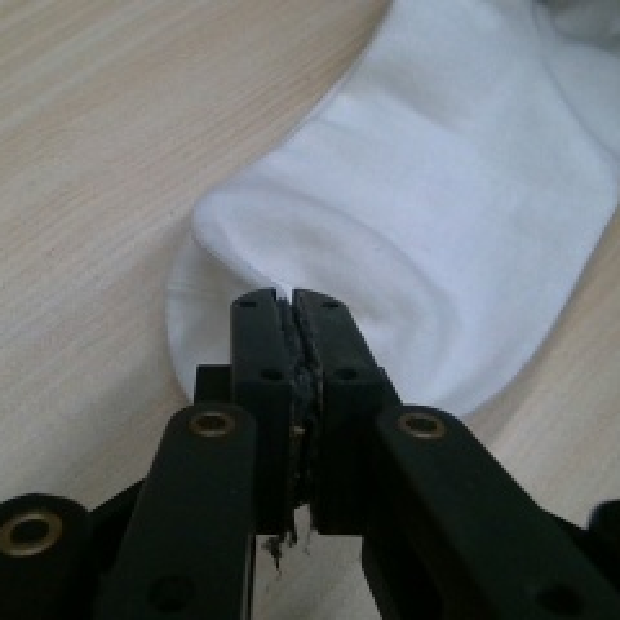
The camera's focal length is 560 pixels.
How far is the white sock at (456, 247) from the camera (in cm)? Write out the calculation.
True size ≈ 8.9 cm
Opposite edges: (315, 110), (547, 335)
Apparent size = √((547 − 315)² + (335 − 110)²) = 323 px
Distance = focal length × true size / apparent size = 560 × 8.9 / 323 = 15.4 cm
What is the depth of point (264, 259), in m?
0.113
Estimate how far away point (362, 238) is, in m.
0.124
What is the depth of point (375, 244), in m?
0.125
